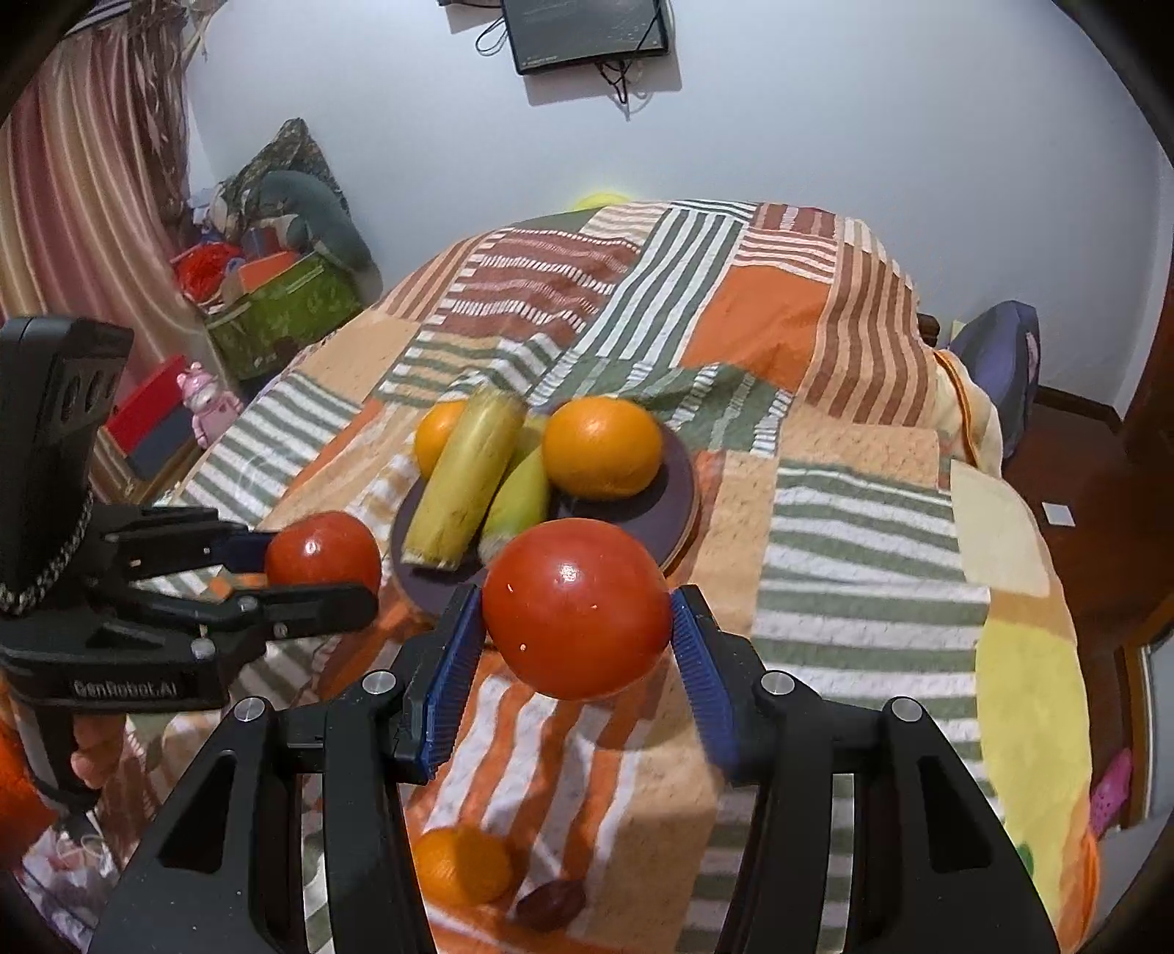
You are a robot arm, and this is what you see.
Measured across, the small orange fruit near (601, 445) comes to 7 cm.
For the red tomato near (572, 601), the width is 4 cm.
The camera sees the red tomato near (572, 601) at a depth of 10 cm.
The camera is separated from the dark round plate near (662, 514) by 25 cm.
